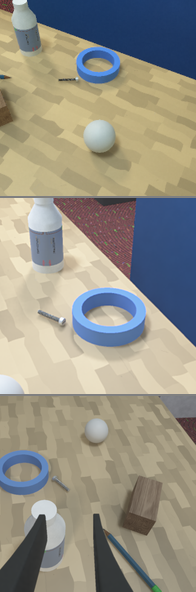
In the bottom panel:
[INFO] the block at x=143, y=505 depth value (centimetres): 40.4
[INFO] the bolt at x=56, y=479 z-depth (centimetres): 46.7
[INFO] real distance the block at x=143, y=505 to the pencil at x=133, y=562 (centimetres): 9.7
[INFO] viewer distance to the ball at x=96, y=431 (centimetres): 52.7
